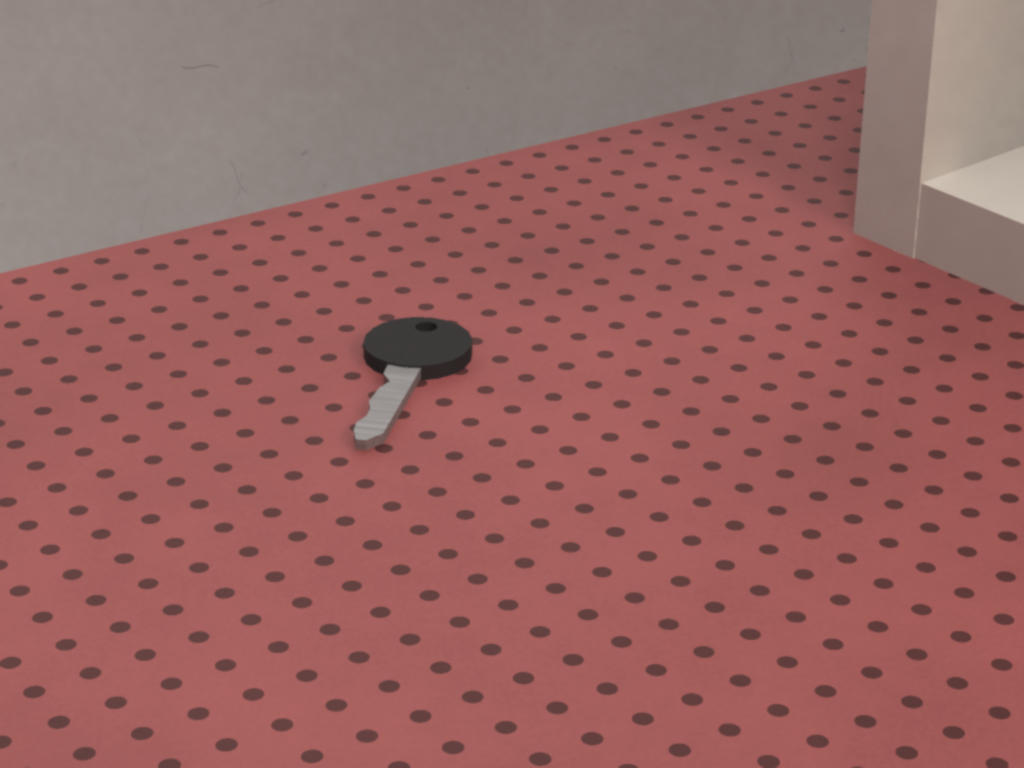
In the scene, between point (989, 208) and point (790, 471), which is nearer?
point (790, 471)

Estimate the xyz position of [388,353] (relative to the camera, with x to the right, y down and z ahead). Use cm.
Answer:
(-2.2, -0.5, 41.6)

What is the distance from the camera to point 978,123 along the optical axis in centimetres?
45.8

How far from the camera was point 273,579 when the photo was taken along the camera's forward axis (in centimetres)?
35.5

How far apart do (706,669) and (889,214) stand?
0.153m

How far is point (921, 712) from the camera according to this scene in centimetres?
32.6

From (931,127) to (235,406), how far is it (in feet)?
0.475

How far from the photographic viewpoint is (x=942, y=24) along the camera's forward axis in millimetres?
439

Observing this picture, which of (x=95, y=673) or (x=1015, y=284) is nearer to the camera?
(x=95, y=673)

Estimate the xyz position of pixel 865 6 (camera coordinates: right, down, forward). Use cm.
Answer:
(12.5, -13.3, 83.2)

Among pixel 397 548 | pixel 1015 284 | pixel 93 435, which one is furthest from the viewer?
pixel 1015 284

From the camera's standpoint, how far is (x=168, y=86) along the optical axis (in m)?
0.691

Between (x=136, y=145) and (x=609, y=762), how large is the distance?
414 mm

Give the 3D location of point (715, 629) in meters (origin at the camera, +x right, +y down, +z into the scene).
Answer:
(0.030, 0.036, 0.344)

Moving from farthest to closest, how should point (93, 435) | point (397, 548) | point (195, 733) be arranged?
point (93, 435)
point (397, 548)
point (195, 733)

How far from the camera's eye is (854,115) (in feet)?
1.732

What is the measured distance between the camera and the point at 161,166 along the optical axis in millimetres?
700

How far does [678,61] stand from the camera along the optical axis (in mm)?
795

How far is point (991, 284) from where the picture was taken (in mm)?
447

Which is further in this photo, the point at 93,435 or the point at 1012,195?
the point at 1012,195

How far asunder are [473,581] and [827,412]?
0.081 m

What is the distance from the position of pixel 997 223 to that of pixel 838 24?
0.400m

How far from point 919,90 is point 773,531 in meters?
0.116
